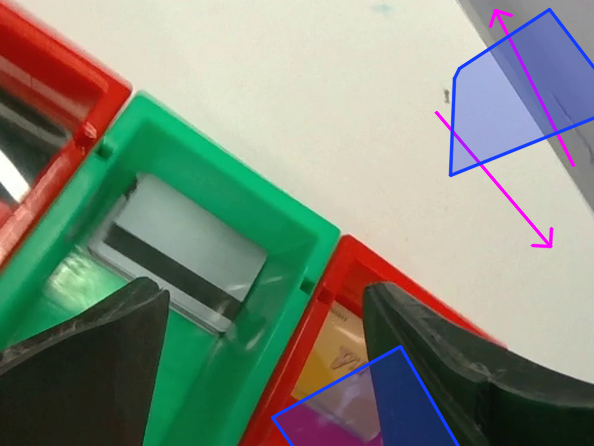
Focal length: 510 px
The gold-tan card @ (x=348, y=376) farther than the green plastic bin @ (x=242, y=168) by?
2.6 inches
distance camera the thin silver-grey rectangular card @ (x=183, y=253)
11.3 inches
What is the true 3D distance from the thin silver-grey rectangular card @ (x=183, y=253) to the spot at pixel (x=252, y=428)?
4.2 inches
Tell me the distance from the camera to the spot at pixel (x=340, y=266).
10.0 inches
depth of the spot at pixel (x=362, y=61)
15.2 inches
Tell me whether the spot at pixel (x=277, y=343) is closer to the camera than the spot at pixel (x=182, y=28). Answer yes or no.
Yes
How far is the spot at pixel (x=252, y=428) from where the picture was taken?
8.8 inches
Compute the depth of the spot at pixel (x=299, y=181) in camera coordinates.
13.6 inches
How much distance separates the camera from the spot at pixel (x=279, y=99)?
13.8 inches
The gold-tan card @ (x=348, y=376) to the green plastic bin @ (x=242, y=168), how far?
5.8 inches
